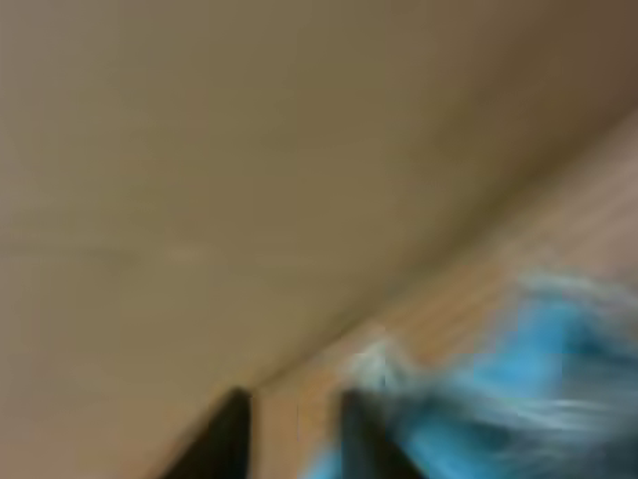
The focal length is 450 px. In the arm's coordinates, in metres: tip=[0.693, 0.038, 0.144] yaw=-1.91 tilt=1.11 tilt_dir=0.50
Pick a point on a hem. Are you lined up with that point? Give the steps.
Hem: pixel (380, 366)
Where the gripper would land if lowered vertically: (595, 382)
Offset right in the picture ≈ -0.120 m
Offset up in the picture ≈ 0.001 m
Picture right, in the arm's axes = (cos(yaw), sin(yaw)) = (cos(-1.91), sin(-1.91)) = (-0.333, -0.943)
Picture up, in the arm's axes = (-sin(yaw), cos(yaw)) = (0.943, -0.333)
Move = offset right × picture right + offset up × picture up = -0.120 × (-0.333, -0.943) + 0.001 × (0.943, -0.333) = (0.041, 0.113) m
Target = tip + move = (0.693, 0.038) + (0.041, 0.113) = (0.734, 0.151) m
Distance to move = √(0.041² + 0.113²) = 0.120 m
Lined up (within 0.02 m)? 0.120 ≥ 0.02, so no
